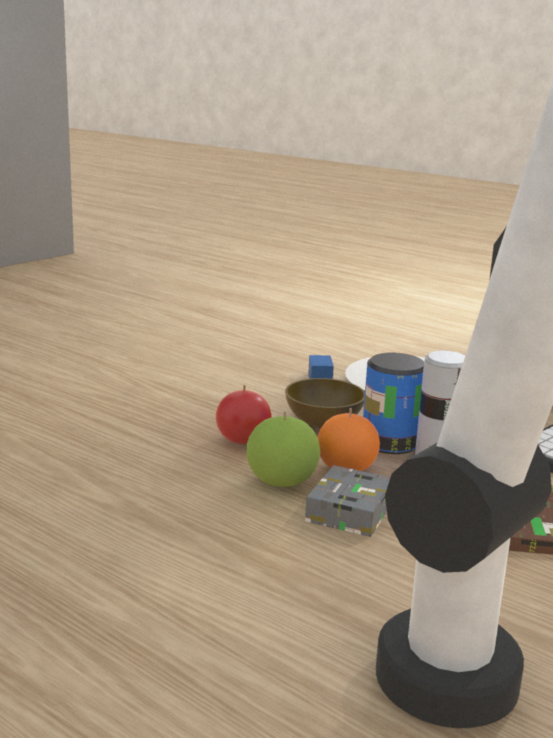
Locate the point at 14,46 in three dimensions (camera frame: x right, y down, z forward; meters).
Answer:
(-0.531, -0.652, 1.810)

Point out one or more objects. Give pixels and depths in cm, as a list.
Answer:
- block [320, 367]: 130.6 cm
- can [394, 400]: 107.2 cm

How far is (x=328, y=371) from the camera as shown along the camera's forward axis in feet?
4.294

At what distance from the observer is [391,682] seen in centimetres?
67.3

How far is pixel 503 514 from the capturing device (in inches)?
23.68

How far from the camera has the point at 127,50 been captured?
15.007 ft

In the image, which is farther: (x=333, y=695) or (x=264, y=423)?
(x=264, y=423)

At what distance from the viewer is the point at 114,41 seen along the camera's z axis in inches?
181.84

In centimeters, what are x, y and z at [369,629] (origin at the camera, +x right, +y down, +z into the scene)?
(8.0, 22.3, 76.6)

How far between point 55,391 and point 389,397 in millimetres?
482

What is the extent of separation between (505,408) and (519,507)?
3.19 inches

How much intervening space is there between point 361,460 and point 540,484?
1.265ft

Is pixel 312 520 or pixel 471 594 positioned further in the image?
pixel 312 520

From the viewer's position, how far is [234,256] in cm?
210.3

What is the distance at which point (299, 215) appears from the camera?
264.1 centimetres

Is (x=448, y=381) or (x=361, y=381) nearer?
(x=448, y=381)

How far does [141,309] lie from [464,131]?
228.4 centimetres

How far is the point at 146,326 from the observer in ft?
5.106
